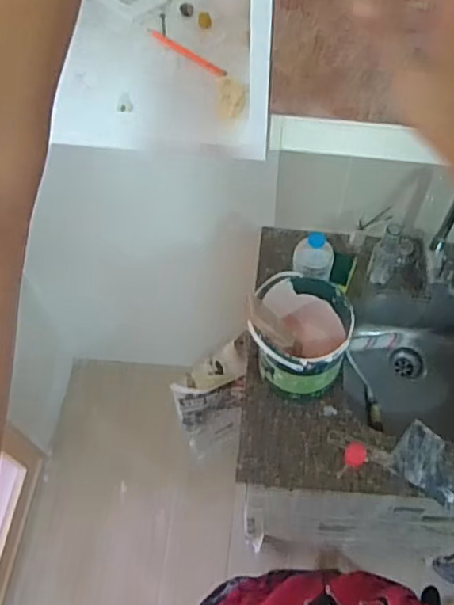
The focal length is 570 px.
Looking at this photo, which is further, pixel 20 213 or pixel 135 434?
pixel 135 434

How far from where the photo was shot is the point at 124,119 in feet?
2.380

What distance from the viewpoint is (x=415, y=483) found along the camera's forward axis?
1077 millimetres

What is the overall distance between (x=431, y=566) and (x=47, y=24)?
1.931m

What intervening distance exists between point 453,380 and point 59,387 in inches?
52.48

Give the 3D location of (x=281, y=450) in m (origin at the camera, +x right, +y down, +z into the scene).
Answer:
(0.112, 0.286, 1.122)

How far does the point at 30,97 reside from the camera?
24.0 cm

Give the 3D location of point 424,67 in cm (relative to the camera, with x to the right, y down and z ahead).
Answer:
(14.4, -17.1, 39.3)

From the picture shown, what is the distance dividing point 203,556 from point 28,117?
1.891 metres

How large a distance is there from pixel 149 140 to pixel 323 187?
64.4cm

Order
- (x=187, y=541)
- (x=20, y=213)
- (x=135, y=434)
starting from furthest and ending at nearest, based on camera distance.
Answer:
(x=135, y=434) > (x=187, y=541) > (x=20, y=213)

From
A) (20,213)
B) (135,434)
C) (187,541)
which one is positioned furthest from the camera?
(135,434)

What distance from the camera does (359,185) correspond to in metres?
1.261

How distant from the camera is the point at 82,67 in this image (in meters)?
0.754

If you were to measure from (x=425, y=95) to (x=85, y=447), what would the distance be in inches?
76.88

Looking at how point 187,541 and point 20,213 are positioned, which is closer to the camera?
point 20,213

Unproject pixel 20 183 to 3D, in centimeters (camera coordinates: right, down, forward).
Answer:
(-8.3, -4.9, 24.1)

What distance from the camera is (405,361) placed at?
4.756 feet

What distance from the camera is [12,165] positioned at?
23.6cm

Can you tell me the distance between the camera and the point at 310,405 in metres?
1.167

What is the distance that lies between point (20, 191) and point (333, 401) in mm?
1007

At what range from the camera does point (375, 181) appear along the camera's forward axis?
124.0 cm
